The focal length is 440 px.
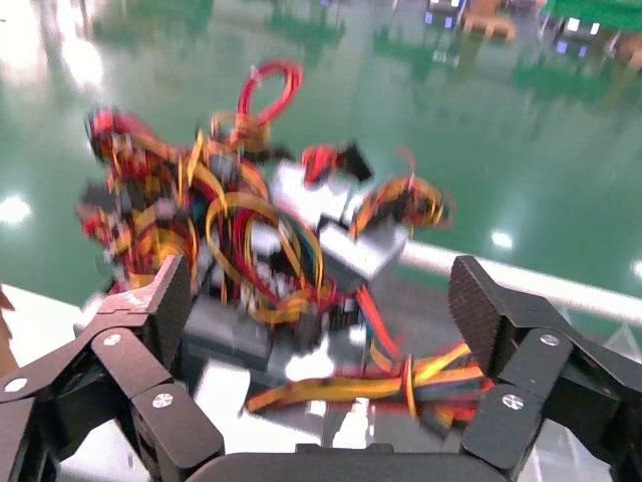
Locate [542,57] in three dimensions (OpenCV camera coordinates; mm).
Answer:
(2072, -1723, 4259)

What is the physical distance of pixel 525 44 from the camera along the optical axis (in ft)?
14.669

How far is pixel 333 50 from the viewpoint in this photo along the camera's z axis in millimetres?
3739

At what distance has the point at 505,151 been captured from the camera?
111.80 inches

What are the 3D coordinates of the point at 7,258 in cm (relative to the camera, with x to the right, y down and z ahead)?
(-122.7, 6.8, 161.9)

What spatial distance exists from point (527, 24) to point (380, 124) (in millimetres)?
3325

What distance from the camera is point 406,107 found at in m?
3.105

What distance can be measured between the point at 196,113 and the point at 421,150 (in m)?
1.392

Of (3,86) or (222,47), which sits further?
(222,47)

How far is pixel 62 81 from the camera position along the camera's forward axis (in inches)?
106.42

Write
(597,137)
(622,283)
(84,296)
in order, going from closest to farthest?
(84,296) < (622,283) < (597,137)

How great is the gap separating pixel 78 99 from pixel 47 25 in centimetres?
135.2

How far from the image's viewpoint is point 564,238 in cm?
225.8

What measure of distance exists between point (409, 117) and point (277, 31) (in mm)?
1678

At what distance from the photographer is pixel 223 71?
3131 millimetres

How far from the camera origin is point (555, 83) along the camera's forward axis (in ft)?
12.536

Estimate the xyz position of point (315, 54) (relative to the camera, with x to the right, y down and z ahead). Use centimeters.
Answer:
(-5.2, -152.9, 361.0)

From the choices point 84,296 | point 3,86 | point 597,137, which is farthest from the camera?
point 597,137

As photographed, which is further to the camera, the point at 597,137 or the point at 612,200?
the point at 597,137

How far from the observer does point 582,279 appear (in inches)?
80.92

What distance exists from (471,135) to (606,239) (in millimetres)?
1044

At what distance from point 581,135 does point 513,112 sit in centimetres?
47.2

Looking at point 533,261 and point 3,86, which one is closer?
point 533,261
